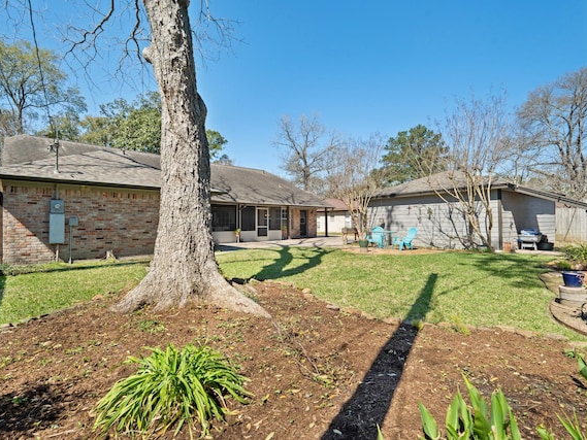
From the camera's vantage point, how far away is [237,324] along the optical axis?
11.4 ft

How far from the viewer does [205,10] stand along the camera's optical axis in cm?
582

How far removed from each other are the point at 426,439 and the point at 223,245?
14.0 m

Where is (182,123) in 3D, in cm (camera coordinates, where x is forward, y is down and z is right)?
(426, -138, -159)

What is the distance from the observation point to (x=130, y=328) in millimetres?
3368

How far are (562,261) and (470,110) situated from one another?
6265mm

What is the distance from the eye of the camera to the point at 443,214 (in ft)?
44.1

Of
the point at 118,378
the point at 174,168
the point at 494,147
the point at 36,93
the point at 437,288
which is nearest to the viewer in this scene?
the point at 118,378

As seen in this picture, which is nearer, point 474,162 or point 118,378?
point 118,378

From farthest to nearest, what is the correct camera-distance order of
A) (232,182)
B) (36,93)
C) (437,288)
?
(36,93) → (232,182) → (437,288)

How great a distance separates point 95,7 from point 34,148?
36.9 feet

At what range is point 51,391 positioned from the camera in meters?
2.27

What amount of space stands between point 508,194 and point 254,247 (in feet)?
35.4

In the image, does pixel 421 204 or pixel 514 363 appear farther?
pixel 421 204

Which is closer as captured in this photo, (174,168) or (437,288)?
(174,168)

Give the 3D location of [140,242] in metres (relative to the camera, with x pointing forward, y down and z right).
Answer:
(10.77, 0.82, -5.52)

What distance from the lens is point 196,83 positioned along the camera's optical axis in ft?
14.6

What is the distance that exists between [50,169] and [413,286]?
1107 cm

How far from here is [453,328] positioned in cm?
396

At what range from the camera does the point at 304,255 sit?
11344 mm

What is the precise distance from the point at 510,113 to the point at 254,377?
1294 centimetres

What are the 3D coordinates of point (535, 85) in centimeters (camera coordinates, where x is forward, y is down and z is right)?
(2100, -949, 1704)

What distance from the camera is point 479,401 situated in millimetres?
1760
